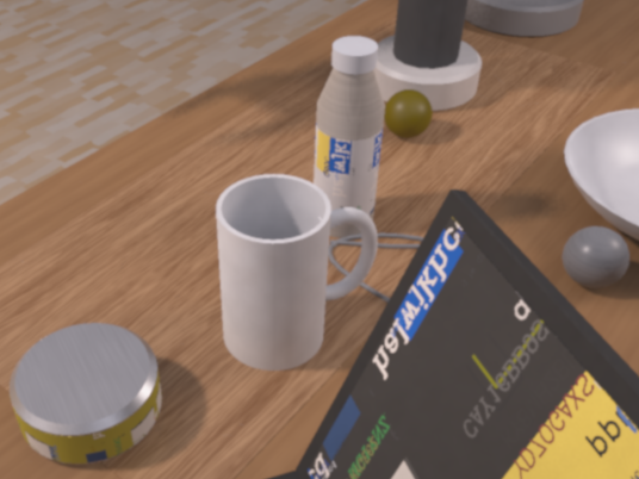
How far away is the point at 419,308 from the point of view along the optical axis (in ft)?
1.136

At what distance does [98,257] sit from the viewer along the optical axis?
1.864 feet

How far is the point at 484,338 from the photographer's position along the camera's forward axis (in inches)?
12.24

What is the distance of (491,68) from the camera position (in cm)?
82.2

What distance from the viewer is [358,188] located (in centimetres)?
57.0

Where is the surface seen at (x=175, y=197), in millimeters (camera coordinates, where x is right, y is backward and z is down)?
(-118, -631, -35)

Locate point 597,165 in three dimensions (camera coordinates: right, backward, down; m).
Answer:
(0.227, -0.659, -0.061)

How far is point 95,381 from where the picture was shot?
43.2 centimetres

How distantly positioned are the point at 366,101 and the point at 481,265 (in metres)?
0.241

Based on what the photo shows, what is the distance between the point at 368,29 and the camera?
892 mm

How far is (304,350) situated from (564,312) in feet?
0.769

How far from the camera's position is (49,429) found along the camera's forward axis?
0.409 m

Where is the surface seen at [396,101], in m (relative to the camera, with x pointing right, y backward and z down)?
(0.066, -0.687, -0.120)

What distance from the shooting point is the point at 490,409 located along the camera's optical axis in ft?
1.000
